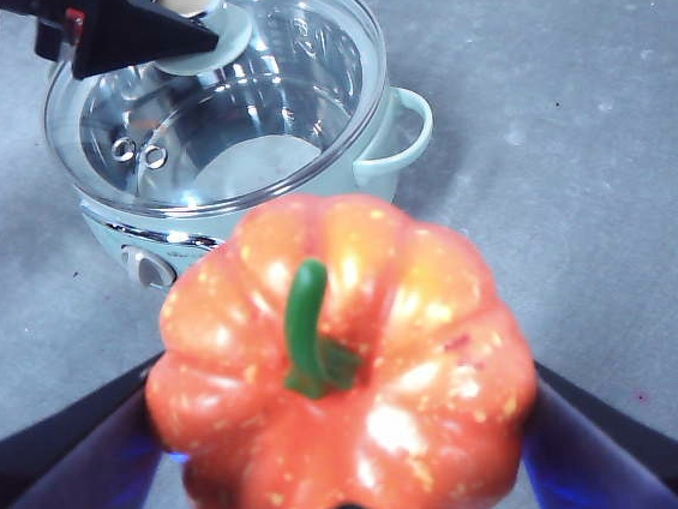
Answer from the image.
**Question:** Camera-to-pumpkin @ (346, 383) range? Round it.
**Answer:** 0.09 metres.

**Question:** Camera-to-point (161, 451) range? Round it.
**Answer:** 0.10 metres.

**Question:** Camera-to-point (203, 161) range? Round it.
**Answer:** 0.50 metres.

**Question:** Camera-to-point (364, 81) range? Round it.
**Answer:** 0.38 metres.

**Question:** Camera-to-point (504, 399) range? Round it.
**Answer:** 0.09 metres.

